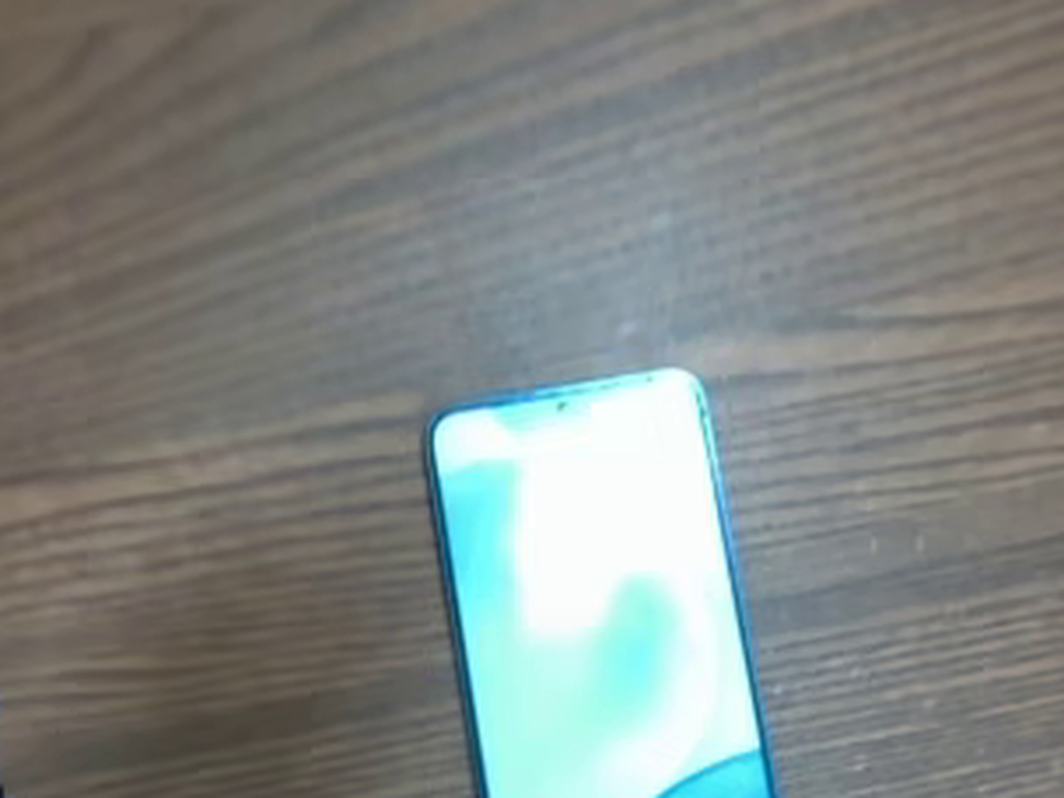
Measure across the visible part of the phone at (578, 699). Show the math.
True size ~ 7.4 cm
Opposite edges: (470, 718), (749, 671)
Size in the image = sqrt((749 - 470)**2 + (718 - 671)**2) = 283 px
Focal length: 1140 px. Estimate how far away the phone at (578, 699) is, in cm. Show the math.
Distance = focal length * true size / size in the image = 1140 * 7.4 / 283 = 29.8 cm
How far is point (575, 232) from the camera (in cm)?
32.2
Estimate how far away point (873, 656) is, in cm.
30.9
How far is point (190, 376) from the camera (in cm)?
31.0
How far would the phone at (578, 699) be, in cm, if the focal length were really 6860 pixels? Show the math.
Distance = focal length * true size / size in the image = 6860 * 7.4 / 283 = 179.4 cm
